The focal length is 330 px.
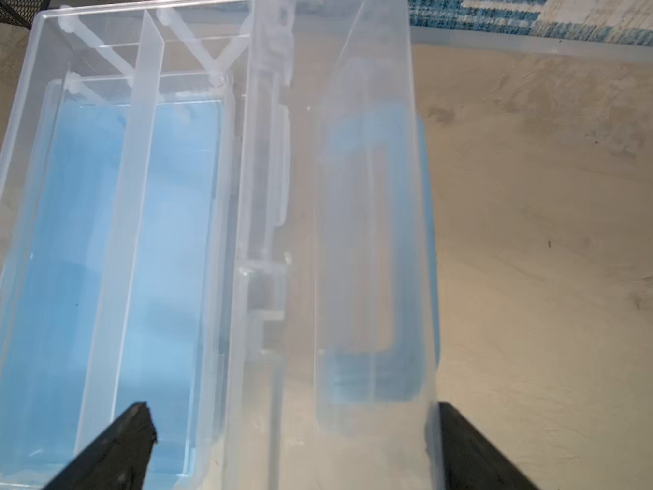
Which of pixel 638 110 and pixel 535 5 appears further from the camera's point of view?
pixel 535 5

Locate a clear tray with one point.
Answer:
(132, 206)

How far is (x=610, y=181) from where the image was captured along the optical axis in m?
0.280

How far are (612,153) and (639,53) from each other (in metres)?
0.100

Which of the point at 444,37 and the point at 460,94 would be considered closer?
the point at 460,94

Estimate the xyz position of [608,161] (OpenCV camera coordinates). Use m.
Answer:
(0.220, -0.062, 0.283)

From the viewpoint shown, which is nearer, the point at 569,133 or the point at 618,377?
the point at 618,377

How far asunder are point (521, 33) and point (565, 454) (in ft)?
1.123

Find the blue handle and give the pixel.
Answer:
(378,376)

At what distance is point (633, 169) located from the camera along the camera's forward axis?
0.280 meters

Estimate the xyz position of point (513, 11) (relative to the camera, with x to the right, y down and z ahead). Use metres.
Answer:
(0.172, -0.205, 0.325)

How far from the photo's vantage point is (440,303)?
0.268 metres

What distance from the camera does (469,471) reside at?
3.14 inches

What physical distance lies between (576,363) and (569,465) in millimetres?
62

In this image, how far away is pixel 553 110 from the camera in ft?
0.975

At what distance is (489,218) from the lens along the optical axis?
28.0 centimetres

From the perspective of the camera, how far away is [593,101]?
29.6 centimetres

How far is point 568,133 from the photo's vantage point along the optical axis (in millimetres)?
292

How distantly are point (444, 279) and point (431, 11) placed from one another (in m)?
0.255
